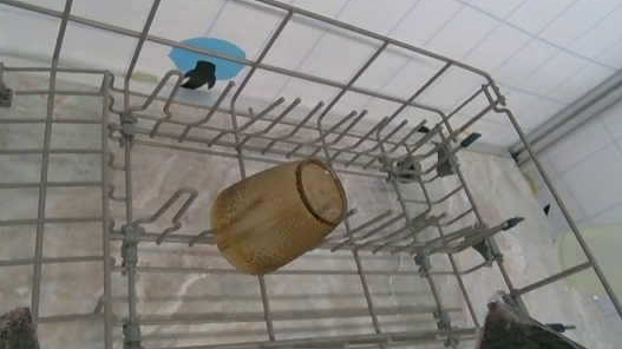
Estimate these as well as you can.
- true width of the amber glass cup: 6.3 cm
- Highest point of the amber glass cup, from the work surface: 14.7 cm
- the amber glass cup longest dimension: 9.8 cm
